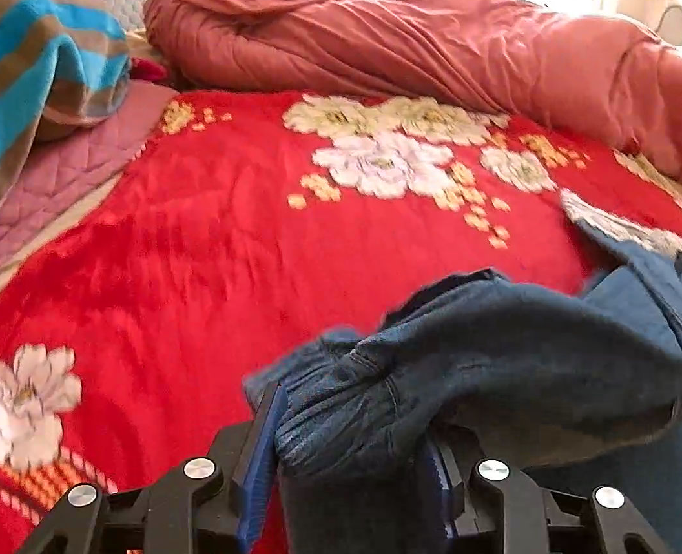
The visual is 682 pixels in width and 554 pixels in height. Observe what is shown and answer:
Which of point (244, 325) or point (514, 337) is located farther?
point (244, 325)

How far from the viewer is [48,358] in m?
0.204

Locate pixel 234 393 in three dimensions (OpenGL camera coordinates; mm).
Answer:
(-58, -63, -203)

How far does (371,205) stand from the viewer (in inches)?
14.23

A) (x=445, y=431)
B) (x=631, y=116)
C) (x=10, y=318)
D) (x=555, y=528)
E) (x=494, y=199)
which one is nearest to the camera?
(x=555, y=528)

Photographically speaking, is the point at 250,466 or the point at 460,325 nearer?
the point at 250,466

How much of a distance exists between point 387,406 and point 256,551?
10.5cm

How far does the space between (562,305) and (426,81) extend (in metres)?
0.611

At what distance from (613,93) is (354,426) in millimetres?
816

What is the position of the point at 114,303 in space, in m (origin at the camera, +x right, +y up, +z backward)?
(-0.162, -0.017, -0.251)

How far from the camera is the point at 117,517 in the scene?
59mm

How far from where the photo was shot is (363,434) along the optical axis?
0.092 m

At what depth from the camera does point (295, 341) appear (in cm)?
23.7

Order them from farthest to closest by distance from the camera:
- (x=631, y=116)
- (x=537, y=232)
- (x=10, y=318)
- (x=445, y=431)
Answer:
(x=631, y=116) > (x=537, y=232) > (x=10, y=318) > (x=445, y=431)

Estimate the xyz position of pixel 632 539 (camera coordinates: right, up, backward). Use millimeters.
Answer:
(55, -48, -46)

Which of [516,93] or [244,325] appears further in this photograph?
[516,93]

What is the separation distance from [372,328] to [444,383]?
152 millimetres

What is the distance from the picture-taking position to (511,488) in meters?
0.066

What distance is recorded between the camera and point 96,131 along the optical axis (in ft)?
1.444

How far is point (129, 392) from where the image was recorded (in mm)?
192

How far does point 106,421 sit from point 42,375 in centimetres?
6.7

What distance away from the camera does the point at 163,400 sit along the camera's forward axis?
192 mm

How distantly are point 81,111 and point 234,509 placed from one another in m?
0.508
